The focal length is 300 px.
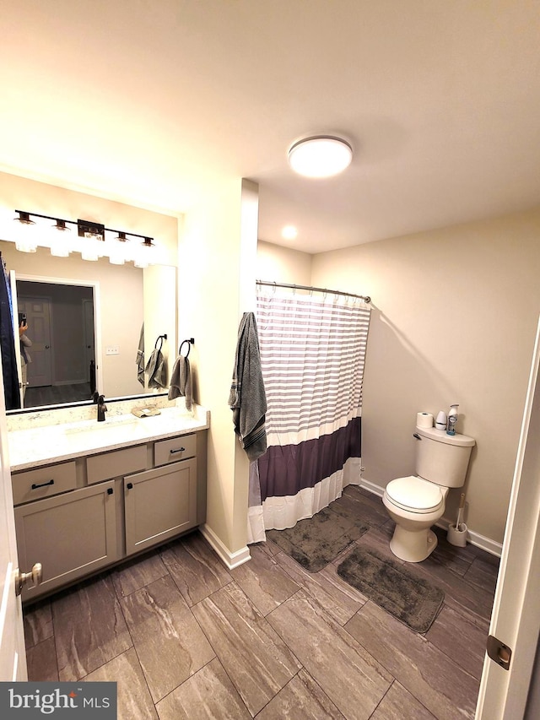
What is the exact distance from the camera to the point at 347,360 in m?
2.71

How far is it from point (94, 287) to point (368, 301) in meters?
2.30

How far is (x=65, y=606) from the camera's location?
65.4 inches

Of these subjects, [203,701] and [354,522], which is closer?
[203,701]

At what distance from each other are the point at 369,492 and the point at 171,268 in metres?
2.75

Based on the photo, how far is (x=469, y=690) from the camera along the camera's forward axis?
1351 millimetres

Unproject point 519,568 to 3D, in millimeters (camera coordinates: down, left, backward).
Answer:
(440, -526, -627)

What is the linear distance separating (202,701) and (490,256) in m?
3.01

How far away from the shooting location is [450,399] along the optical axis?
2.37 m

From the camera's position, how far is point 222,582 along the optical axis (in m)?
1.85

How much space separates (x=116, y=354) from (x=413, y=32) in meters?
2.24

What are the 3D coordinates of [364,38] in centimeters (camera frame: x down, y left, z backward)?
(-93, -28, -86)

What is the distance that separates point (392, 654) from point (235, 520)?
3.43 feet

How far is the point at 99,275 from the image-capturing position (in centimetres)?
210

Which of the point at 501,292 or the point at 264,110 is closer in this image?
the point at 264,110

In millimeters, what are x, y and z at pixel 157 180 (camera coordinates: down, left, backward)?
(-1103, 691, -1823)

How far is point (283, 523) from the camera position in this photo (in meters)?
2.34

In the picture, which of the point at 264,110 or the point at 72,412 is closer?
the point at 264,110

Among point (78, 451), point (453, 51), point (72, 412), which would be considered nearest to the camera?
point (453, 51)

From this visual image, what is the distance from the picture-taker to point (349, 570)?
1978 mm

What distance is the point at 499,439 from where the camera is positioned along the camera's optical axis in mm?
2141

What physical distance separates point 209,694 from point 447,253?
3013 mm

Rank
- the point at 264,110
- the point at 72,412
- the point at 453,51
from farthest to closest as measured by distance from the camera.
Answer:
the point at 72,412 → the point at 264,110 → the point at 453,51
